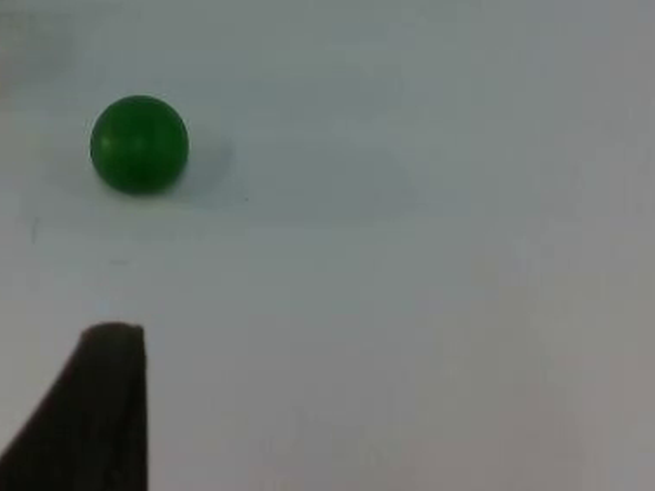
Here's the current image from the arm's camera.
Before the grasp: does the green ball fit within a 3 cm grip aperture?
no

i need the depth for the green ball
44.9 cm

